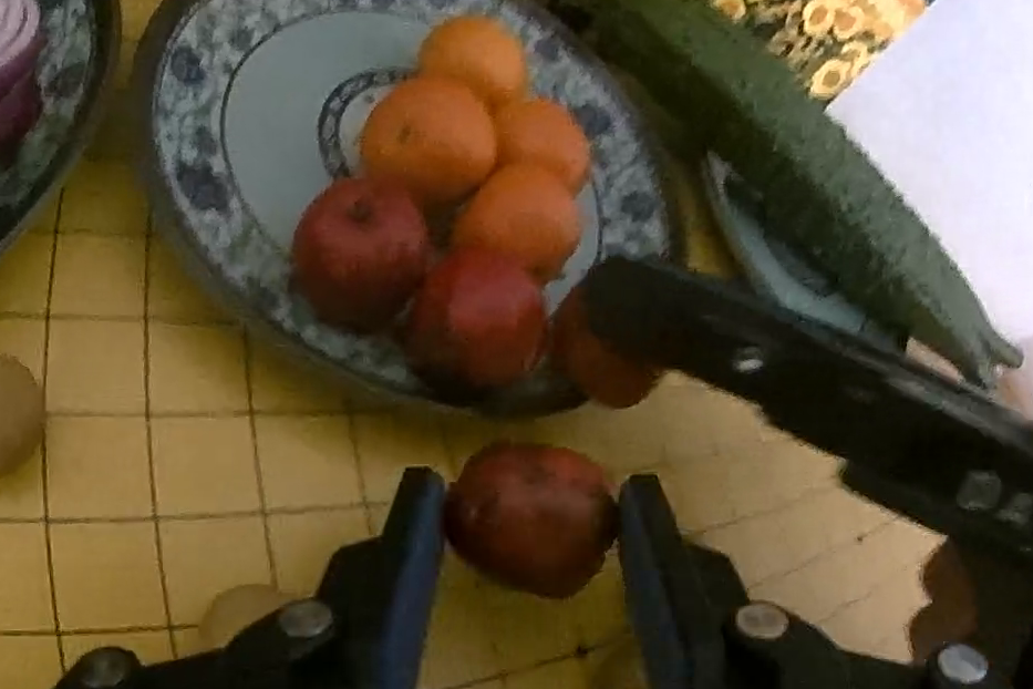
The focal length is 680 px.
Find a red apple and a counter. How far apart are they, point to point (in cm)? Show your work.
Red apple: at (534, 531), depth ≈ 11.5 cm
Counter: at (89, 558), depth ≈ 10.8 cm
Difference in the image plane ≈ 8.9 cm
Depth difference = 11.5 - 10.8 = 0.7 cm
Distance = sqrt(difference in the image plane^2 + depth difference^2) = sqrt(8.9^2 + 0.7^2) = 8.9 cm
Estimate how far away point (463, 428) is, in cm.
16.9
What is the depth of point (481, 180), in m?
0.168
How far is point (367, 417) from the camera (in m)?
0.157
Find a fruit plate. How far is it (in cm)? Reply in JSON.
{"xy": [199, 115], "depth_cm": 15.8}
